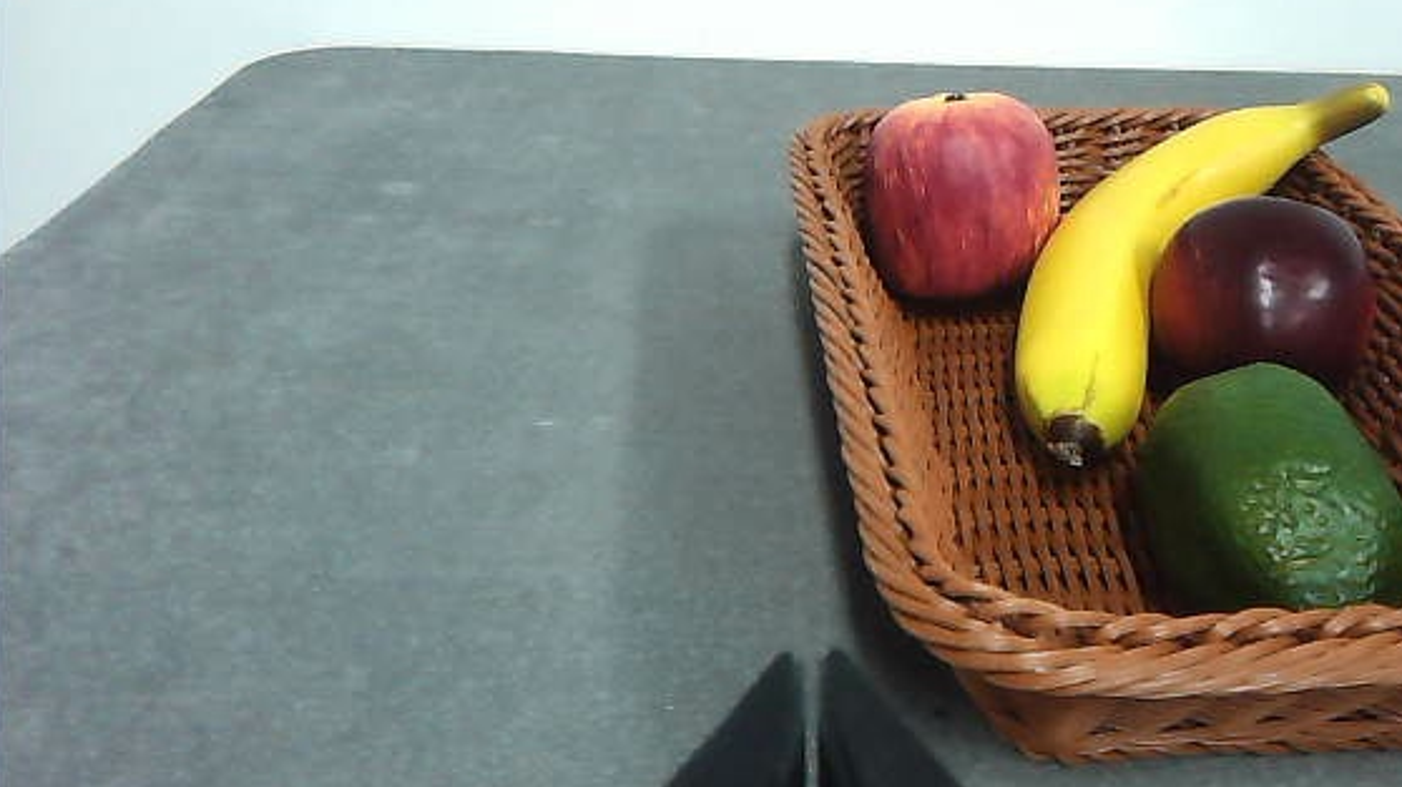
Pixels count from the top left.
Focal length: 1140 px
Give me the depth of the dark maroon fruit at pixel (x=1262, y=285). About 32.7 cm
Any idea how wide the red apple at pixel (x=961, y=189) is? About 6.6 cm
Given the banana at pixel (x=1126, y=260) and the brown wicker basket at pixel (x=1197, y=662), return the one closer to the camera. The brown wicker basket
For this image, determine the depth of the avocado at pixel (x=1277, y=491). About 25.0 cm
How far away does the red apple at pixel (x=961, y=189) sit from the point where this was shot? About 37.3 cm
